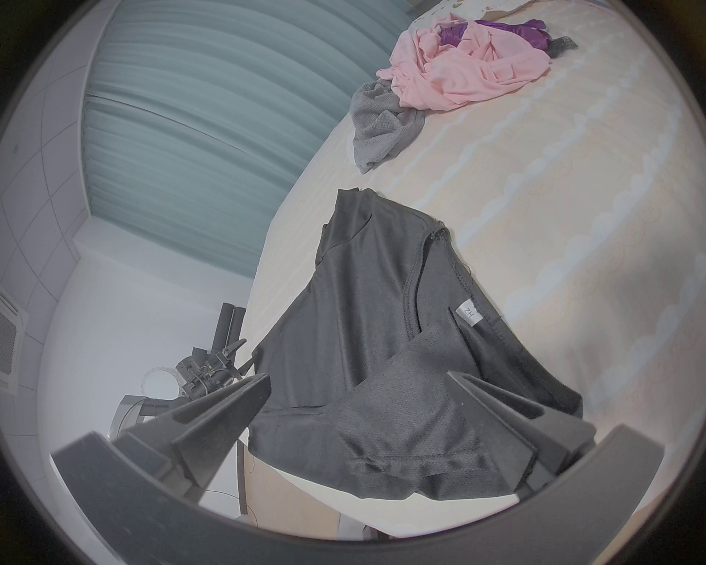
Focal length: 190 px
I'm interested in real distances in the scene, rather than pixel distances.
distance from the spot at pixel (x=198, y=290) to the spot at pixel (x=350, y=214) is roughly 2617 millimeters
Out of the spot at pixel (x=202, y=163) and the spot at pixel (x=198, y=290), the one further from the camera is the spot at pixel (x=198, y=290).
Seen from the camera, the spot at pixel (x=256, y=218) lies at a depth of 1787 millimeters.
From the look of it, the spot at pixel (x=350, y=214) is 305 millimeters from the camera.
